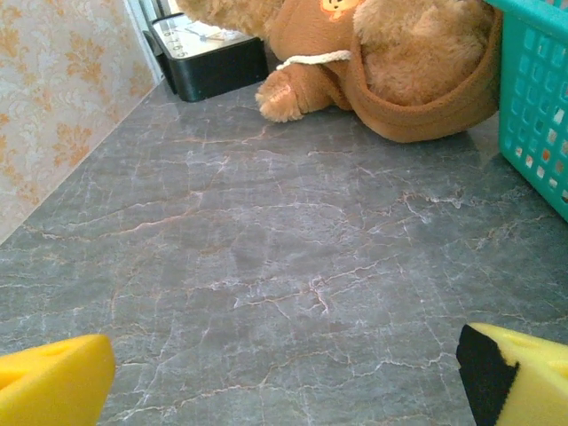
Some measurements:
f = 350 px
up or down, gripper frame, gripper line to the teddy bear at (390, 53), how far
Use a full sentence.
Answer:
Measured in the wrist cam image, the teddy bear at (390, 53)'s vertical distance from the end effector's aim line is 68 mm up.
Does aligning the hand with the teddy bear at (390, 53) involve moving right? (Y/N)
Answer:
Y
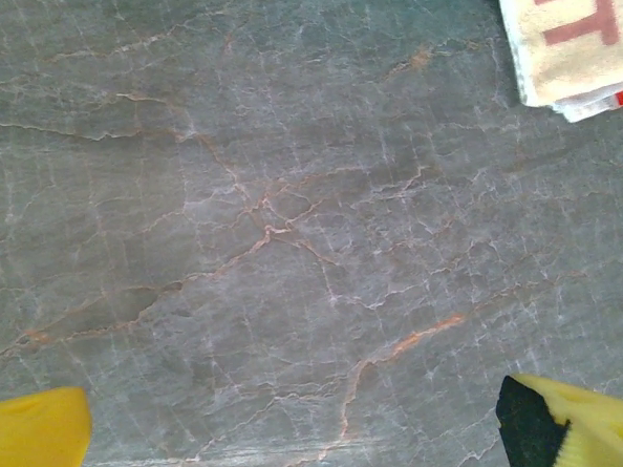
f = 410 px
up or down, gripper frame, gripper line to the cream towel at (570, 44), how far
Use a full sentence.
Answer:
Measured in the wrist cam image, the cream towel at (570, 44)'s vertical distance from the end effector's aim line is 73 mm up.
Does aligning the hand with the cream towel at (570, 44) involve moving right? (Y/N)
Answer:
Y
